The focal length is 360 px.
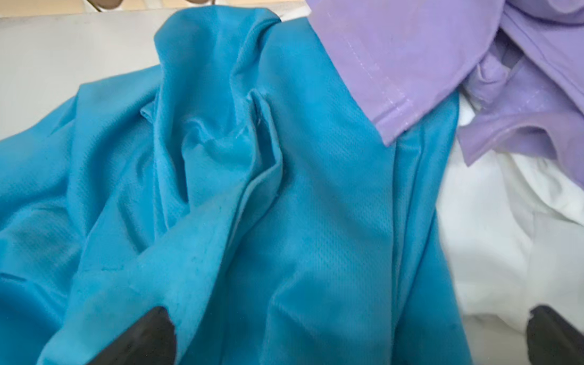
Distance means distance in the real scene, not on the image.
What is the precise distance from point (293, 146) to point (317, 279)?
0.06m

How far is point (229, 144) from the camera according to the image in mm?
183

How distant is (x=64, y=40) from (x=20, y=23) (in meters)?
0.10

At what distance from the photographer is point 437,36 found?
0.16 m

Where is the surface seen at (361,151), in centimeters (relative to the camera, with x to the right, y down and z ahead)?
(3.5, -1.5, 17.2)

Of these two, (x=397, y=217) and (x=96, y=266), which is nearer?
(x=397, y=217)

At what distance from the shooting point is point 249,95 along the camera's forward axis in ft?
0.61

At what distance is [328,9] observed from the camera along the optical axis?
214mm

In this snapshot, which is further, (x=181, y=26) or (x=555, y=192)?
(x=181, y=26)

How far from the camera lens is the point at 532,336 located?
8.8 centimetres

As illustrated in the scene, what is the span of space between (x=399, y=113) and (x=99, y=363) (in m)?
0.14

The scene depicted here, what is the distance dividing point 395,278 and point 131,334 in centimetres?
9.8

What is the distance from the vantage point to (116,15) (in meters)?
0.43

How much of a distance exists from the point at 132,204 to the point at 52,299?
0.153 feet

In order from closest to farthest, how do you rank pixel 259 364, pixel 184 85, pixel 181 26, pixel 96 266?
1. pixel 259 364
2. pixel 96 266
3. pixel 184 85
4. pixel 181 26

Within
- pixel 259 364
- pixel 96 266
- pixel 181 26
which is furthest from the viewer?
pixel 181 26

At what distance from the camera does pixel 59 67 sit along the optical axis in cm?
37.5

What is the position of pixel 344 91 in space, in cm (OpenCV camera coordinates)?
(3.0, -4.7, 18.8)

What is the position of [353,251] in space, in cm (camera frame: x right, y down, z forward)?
(2.6, 2.5, 14.8)

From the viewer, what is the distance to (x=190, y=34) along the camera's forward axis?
23.9 centimetres

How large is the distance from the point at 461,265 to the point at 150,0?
0.47 meters

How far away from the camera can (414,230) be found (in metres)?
0.16

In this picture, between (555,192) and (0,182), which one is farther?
(0,182)
